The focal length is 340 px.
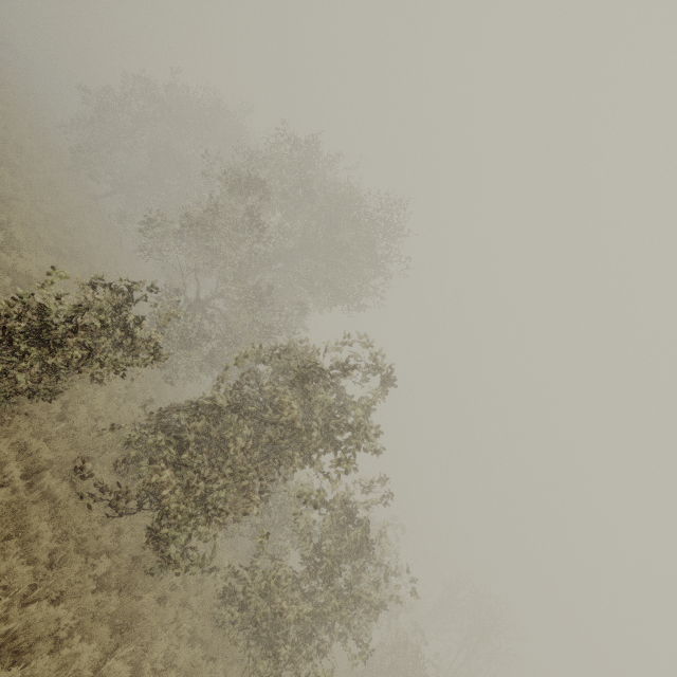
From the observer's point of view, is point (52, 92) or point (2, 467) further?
point (52, 92)

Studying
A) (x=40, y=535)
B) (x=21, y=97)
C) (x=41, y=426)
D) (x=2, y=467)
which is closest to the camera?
(x=40, y=535)

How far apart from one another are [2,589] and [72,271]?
46.2 feet

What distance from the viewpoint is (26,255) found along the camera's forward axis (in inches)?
459

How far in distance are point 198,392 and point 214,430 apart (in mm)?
19170

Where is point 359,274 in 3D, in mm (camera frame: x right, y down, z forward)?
(1223, -3793, 20062)

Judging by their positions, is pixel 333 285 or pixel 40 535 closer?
pixel 40 535

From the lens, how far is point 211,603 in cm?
975

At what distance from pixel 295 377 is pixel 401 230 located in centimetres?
1652

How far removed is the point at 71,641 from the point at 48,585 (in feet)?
3.82

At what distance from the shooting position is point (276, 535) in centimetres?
1484

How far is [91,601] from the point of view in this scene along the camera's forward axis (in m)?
6.30

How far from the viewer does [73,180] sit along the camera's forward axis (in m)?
29.3

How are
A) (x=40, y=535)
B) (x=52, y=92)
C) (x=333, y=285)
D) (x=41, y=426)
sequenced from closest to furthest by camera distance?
(x=40, y=535)
(x=41, y=426)
(x=333, y=285)
(x=52, y=92)

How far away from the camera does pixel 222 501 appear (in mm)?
7367

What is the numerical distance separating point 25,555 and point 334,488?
5.20 m

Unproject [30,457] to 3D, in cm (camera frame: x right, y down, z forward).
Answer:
(-625, 241, 686)

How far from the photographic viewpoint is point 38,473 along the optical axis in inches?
287

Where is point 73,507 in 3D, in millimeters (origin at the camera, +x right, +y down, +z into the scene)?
(-5339, 3399, 6820)

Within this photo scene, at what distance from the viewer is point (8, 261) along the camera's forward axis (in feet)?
34.1

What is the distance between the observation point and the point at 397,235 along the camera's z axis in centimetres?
1944

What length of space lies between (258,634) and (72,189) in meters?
33.8

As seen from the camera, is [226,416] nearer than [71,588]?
No
